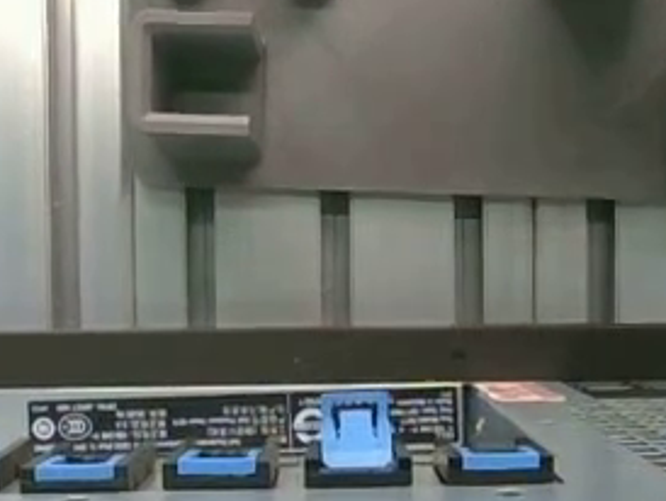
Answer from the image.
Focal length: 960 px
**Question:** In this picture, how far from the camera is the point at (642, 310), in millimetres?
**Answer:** 285 millimetres

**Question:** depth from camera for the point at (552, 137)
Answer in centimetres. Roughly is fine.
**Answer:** 28 centimetres

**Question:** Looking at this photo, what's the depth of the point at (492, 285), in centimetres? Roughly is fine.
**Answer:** 29 centimetres

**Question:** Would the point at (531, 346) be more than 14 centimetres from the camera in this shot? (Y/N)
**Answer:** Y

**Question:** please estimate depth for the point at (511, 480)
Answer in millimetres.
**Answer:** 135 millimetres

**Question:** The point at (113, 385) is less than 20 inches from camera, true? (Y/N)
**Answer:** Y

